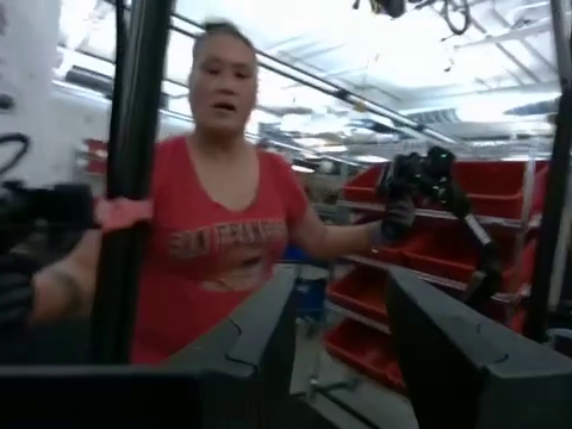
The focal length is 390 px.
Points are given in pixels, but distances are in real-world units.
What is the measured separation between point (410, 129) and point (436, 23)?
150.9 centimetres

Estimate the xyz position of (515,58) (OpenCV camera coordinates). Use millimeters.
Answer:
(2094, -1418, 3378)

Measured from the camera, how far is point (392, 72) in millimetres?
3721

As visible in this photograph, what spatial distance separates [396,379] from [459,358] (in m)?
2.348

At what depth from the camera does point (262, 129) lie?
449.2 cm

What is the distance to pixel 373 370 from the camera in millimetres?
2276

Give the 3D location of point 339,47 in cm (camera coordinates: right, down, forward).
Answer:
(48.6, -151.9, 346.1)

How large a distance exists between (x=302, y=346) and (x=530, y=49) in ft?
11.302

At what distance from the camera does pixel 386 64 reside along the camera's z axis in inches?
142.82

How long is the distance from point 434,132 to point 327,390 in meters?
3.037

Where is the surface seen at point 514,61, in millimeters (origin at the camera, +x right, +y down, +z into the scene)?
(2091, -1401, 3391)

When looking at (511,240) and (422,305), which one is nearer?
(422,305)

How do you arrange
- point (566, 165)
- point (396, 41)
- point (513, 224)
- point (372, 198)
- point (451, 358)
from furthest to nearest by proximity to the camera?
point (396, 41) → point (372, 198) → point (513, 224) → point (566, 165) → point (451, 358)

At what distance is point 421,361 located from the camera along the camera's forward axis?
80mm

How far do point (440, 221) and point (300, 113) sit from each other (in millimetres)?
2744

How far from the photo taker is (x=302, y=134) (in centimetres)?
450.0

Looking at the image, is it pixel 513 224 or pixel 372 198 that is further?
pixel 372 198

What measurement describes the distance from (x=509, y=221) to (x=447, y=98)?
277.7 centimetres

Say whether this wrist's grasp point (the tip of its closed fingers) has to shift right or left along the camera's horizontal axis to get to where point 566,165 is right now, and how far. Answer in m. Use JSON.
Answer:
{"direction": "right", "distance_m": 0.576}

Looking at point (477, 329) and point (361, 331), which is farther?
point (361, 331)

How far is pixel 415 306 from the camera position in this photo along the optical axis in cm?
8.2

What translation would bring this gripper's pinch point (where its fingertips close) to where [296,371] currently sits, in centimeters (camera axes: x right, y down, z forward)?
(7.4, 130.0, 310.4)

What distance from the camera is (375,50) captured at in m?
3.441

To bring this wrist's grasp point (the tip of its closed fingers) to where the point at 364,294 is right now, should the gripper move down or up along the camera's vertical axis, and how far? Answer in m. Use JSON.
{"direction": "down", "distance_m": 0.470}

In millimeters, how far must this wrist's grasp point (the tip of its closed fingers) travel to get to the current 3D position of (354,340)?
2660

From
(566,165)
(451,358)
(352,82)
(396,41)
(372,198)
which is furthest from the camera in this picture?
(352,82)

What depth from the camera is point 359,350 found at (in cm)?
249.5
